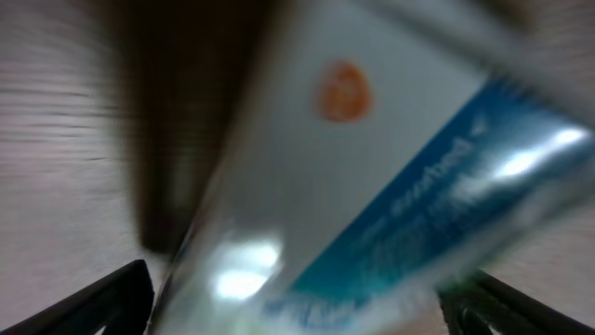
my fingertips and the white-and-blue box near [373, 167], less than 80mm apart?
Yes
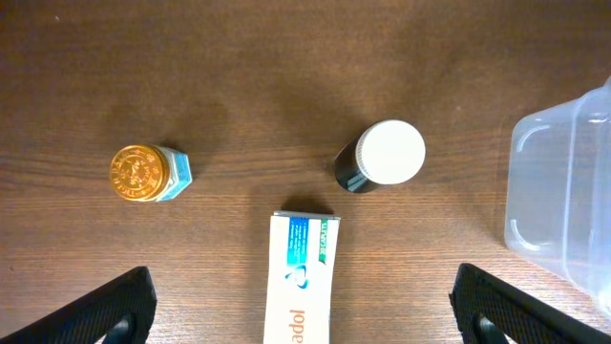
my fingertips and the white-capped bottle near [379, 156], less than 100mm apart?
Yes
